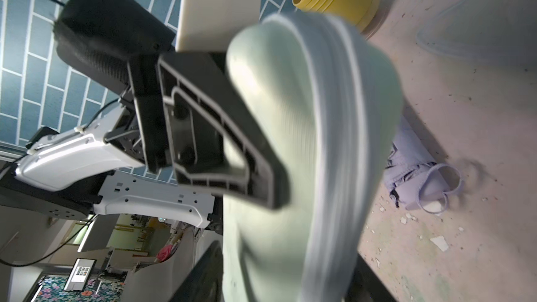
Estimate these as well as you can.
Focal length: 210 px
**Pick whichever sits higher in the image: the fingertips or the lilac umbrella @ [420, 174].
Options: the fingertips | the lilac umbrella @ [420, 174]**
the lilac umbrella @ [420, 174]

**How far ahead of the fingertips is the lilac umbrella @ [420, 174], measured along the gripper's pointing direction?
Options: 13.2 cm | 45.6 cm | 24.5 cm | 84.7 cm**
13.2 cm

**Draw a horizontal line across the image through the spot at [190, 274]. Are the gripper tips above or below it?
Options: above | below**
above

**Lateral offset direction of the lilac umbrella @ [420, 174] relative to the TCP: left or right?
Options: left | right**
right

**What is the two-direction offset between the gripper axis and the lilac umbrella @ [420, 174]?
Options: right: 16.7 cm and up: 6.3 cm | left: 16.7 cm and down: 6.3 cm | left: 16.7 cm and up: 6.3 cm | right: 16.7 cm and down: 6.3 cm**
right: 16.7 cm and down: 6.3 cm

